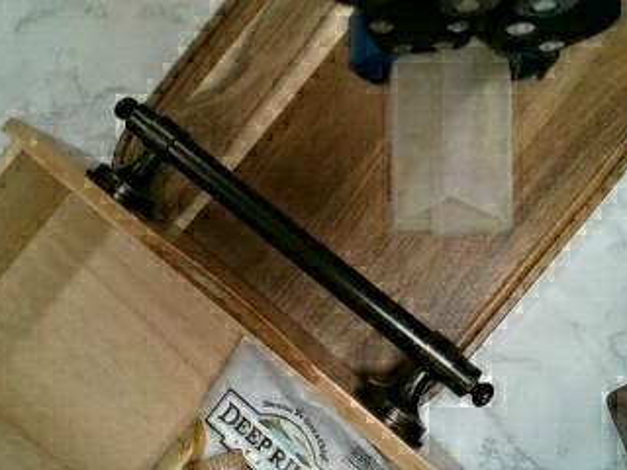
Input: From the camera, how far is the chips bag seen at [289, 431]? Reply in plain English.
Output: The z-distance from the camera to the chips bag seen at [289, 431] is 41.0 centimetres.
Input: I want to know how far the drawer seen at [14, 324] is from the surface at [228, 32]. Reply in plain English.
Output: In the real scene, the drawer seen at [14, 324] and the surface at [228, 32] are separated by 28.0 centimetres, point to point.
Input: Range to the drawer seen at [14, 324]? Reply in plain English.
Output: The estimated depth of the drawer seen at [14, 324] from the camera is 47.0 centimetres.
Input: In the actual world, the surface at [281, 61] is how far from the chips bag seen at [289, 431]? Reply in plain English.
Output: The chips bag seen at [289, 431] lies at a distance from the surface at [281, 61] of about 27.5 centimetres.
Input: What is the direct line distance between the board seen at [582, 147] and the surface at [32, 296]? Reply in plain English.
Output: The segment joining the board seen at [582, 147] and the surface at [32, 296] has a length of 42.6 centimetres.
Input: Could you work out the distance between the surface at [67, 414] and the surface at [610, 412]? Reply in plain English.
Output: Measured in 3D, the distance from the surface at [67, 414] to the surface at [610, 412] is 39.8 centimetres.
